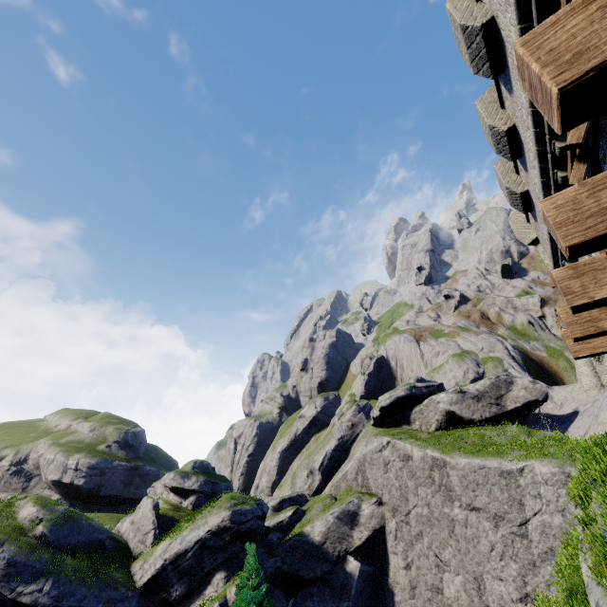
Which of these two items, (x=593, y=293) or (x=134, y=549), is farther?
(x=134, y=549)

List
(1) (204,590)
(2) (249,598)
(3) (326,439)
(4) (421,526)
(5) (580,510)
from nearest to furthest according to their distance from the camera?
(5) (580,510)
(2) (249,598)
(1) (204,590)
(4) (421,526)
(3) (326,439)

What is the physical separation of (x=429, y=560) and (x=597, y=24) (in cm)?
3703

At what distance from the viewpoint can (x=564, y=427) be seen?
114 feet

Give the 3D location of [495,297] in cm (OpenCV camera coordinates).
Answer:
(4509, -145, 7125)

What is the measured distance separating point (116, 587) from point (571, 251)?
37.3 meters

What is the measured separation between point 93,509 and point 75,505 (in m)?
2.64

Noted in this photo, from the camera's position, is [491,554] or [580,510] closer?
[580,510]

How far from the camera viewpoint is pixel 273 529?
3072cm

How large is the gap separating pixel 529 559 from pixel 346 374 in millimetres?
58917

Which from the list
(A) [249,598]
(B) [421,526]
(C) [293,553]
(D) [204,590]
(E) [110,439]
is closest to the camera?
(A) [249,598]

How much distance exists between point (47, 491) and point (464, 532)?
189 ft

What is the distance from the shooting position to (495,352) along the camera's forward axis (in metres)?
51.9

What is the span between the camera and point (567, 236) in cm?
250

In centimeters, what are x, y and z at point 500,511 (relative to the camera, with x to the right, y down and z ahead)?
(1486, 1572, 2292)

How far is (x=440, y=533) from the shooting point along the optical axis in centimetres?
2652

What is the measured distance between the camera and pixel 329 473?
146 ft

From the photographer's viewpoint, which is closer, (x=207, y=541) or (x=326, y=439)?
(x=207, y=541)

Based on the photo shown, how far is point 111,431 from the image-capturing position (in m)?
54.3

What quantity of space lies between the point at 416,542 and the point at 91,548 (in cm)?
2978

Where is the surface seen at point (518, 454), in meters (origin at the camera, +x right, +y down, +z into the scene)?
(16.88, 11.88, 23.84)

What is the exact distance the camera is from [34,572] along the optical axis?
23.6 meters

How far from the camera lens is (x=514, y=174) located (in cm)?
1094
